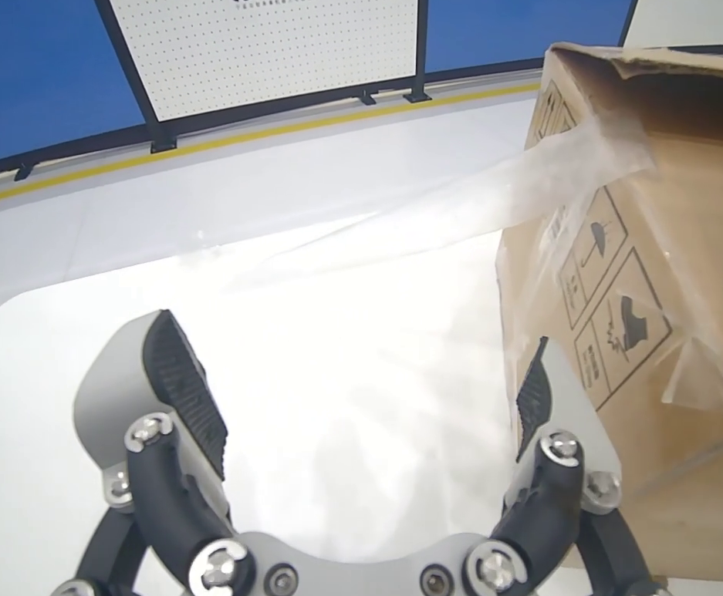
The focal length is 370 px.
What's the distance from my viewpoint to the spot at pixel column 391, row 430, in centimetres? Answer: About 22.6 centimetres.
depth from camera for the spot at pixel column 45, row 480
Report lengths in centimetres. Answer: 21.6 centimetres or so.
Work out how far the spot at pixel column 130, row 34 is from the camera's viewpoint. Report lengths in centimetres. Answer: Somewhere near 167.8 centimetres.
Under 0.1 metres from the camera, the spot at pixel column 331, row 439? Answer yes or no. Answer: no
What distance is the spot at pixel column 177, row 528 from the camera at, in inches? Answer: About 2.4 inches.
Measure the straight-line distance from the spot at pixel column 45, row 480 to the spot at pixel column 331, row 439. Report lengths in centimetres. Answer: Just about 18.6 centimetres.
